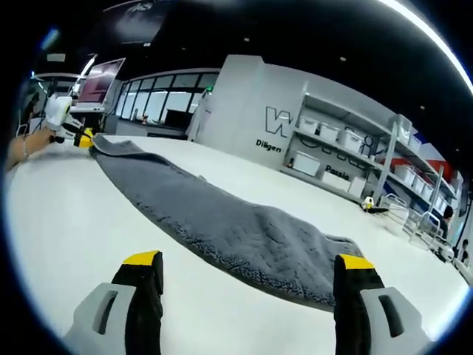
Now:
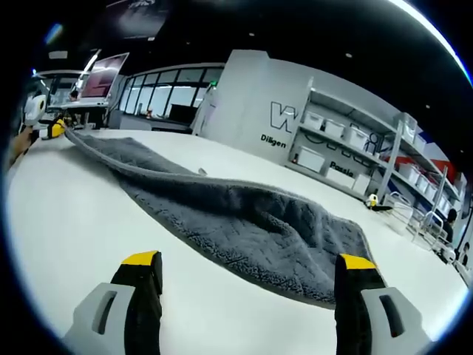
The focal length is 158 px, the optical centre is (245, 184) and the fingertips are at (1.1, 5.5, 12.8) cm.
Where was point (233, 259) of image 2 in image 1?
[236, 264]
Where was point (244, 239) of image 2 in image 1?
[245, 245]
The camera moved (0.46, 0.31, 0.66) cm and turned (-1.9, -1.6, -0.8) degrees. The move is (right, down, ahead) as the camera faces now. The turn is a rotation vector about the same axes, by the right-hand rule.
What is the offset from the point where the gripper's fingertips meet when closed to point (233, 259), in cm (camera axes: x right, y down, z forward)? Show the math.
Match in image 1: (236, 264)
Lens distortion: small
Corrected for the turn = (236, 264) rotated by (1.9, 1.6, 0.8) degrees = (239, 257)
Disparity in x = 239 - 233 = 6 px, too small to triangulate
Depth ≈ 13.7 cm
Right of the camera ≈ -1.1 cm
Down from the camera ≈ 7.1 cm
Offset = (right, down, depth) - fingertips = (-1.1, 7.1, 13.7) - (1.1, 5.5, 12.8) = (-2.2, 1.6, 0.9) cm
Between the fingers? maybe
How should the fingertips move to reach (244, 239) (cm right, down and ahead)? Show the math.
Match in image 1: (245, 245)
Lens distortion: small
Corrected for the turn = (245, 245) rotated by (1.9, 1.6, 0.8) degrees = (249, 239)
Disparity in x = 249 - 244 = 5 px, too small to triangulate
Depth ≈ 17.1 cm
Right of the camera ≈ -0.2 cm
Down from the camera ≈ 6.3 cm
Offset = (right, down, depth) - fingertips = (-0.2, 6.3, 17.1) - (1.1, 5.5, 12.8) = (-1.3, 0.8, 4.3) cm
Between the fingers? no
